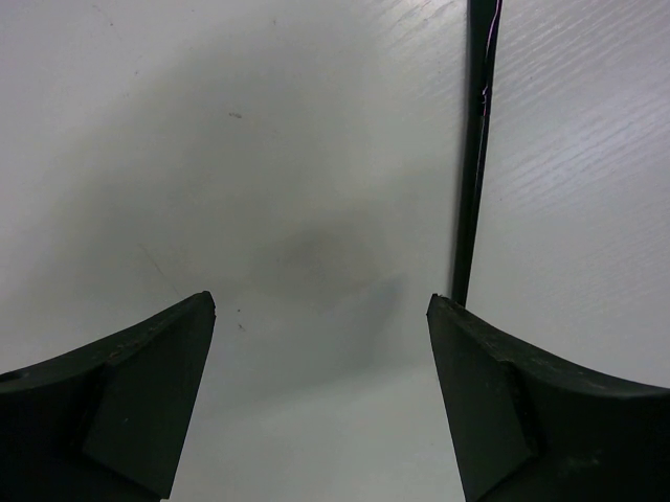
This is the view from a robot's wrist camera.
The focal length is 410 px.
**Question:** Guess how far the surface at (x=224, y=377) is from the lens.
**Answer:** 0.201 m

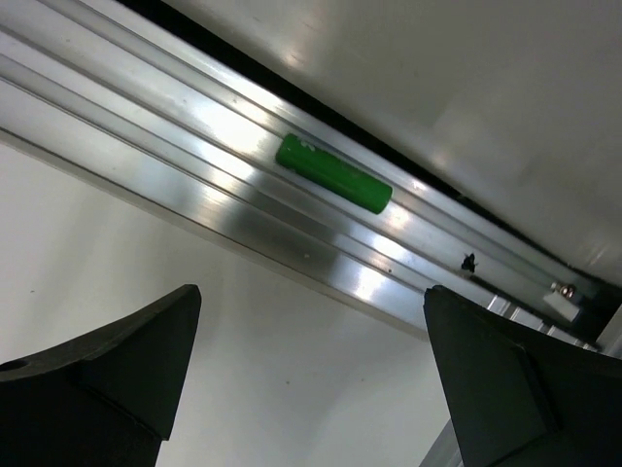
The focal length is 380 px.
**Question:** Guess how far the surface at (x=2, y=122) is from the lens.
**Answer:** 0.171 m

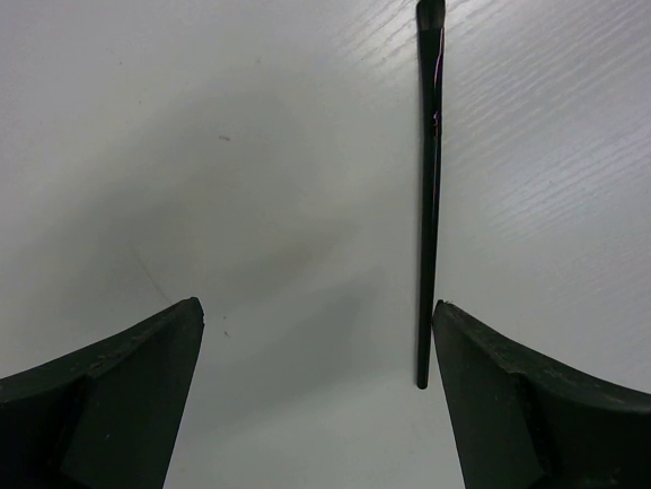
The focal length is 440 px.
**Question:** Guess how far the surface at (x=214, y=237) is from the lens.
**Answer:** 0.200 m

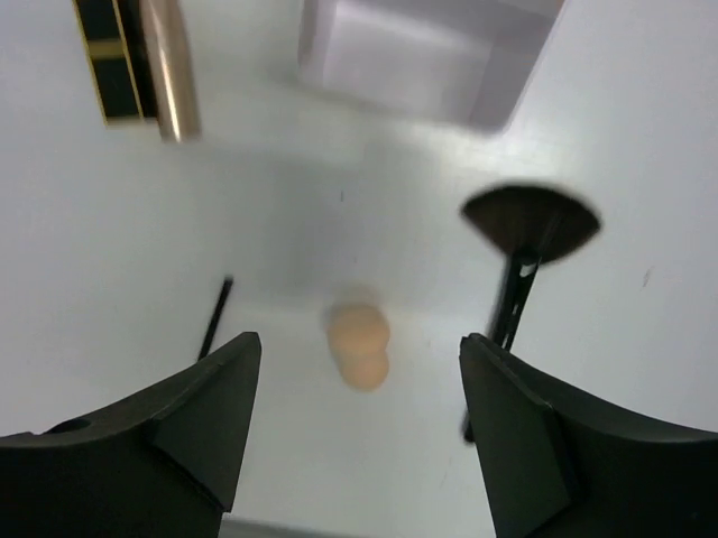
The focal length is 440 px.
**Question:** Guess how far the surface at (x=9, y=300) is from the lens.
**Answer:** 0.295 m

